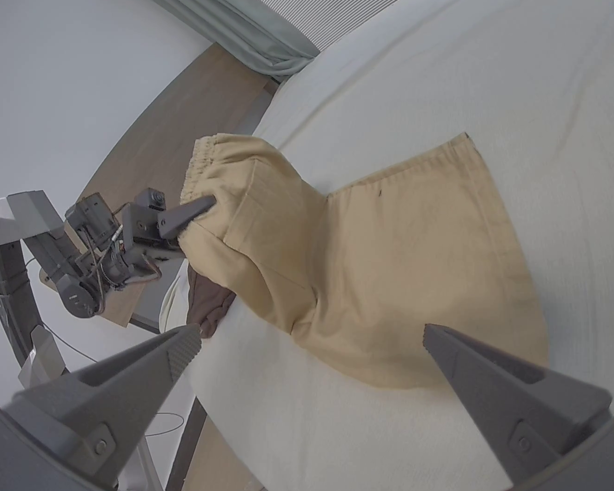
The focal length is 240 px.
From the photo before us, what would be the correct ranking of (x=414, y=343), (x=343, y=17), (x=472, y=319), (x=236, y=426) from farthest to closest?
(x=343, y=17)
(x=236, y=426)
(x=414, y=343)
(x=472, y=319)

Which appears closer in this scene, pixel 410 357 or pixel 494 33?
pixel 410 357

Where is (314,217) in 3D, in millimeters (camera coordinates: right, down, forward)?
(10, -39, 341)

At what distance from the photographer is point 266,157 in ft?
0.94

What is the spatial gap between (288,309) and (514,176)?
10.90 inches

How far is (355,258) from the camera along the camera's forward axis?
11.79 inches

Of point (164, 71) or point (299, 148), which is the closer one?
point (299, 148)

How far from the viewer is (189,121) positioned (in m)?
0.95

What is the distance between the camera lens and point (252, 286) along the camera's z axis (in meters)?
0.25

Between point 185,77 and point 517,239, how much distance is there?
4.459 feet

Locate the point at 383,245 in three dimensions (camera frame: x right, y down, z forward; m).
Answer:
(0.089, 0.001, 0.275)

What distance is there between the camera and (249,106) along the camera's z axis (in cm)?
113.1

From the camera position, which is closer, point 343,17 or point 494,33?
point 494,33

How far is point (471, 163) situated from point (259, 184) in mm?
234

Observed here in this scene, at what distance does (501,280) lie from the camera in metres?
0.17

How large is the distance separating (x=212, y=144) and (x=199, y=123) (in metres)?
0.93

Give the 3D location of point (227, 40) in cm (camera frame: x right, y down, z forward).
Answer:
(-43.2, -106.2, 95.8)

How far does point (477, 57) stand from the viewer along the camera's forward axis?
25.2 centimetres

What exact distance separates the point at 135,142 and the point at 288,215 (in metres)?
0.97

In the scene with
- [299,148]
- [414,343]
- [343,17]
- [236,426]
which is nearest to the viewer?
[414,343]

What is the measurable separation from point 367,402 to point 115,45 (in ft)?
5.18

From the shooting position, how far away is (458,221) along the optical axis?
8.41 inches

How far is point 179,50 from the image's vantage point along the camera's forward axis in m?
0.93
